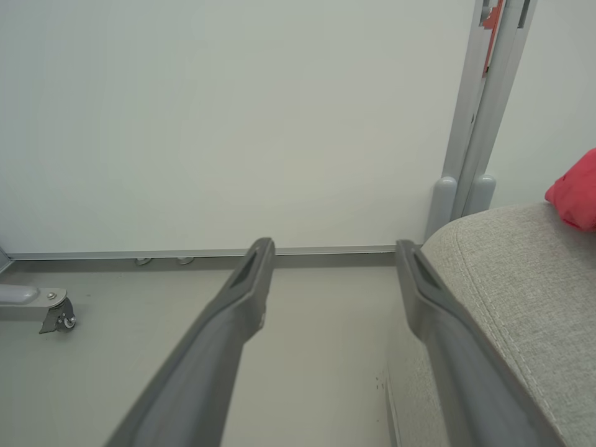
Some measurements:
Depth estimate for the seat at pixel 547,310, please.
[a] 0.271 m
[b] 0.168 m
[b] 0.168 m

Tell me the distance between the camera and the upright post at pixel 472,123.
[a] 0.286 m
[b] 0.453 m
[b] 0.453 m

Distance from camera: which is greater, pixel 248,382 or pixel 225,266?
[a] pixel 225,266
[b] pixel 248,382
[a] pixel 225,266

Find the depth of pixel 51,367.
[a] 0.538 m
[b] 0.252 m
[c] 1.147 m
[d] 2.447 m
[a] 0.538 m

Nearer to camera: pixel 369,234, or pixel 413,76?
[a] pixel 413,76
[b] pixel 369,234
[a] pixel 413,76

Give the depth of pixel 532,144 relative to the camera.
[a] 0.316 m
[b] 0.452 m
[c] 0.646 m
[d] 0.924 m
[b] 0.452 m

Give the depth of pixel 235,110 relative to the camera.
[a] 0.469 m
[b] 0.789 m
[a] 0.469 m

